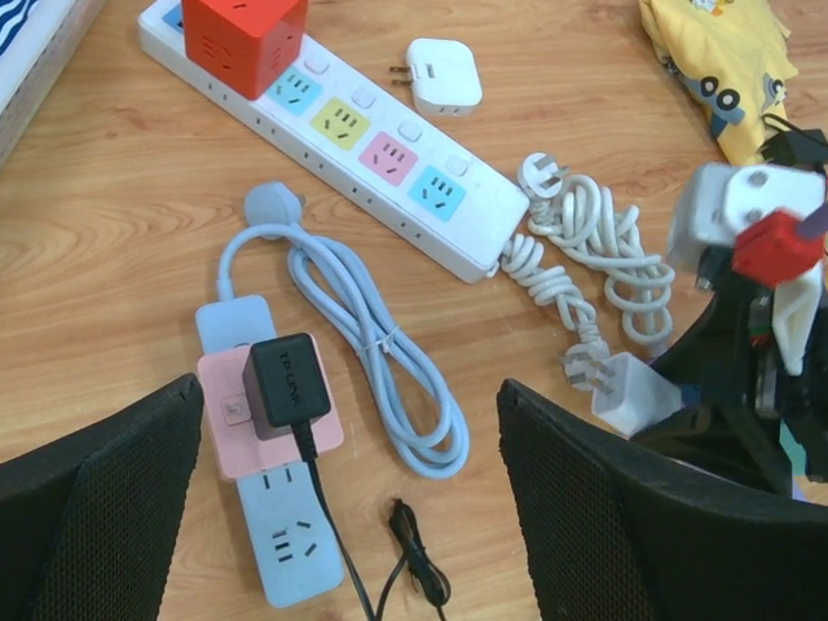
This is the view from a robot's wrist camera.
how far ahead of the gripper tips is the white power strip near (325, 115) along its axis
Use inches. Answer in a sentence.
Looking down the gripper's axis, the fingertips are behind the white power strip near (325, 115) by 11 inches.
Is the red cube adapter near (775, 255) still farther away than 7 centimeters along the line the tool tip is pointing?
Nope.
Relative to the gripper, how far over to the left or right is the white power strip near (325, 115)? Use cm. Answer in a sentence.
The lateral offset of the white power strip near (325, 115) from the gripper fingertips is 2 centimeters left.
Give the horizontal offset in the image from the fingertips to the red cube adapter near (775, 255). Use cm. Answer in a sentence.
The lateral offset of the red cube adapter near (775, 255) from the gripper fingertips is 14 centimeters right.
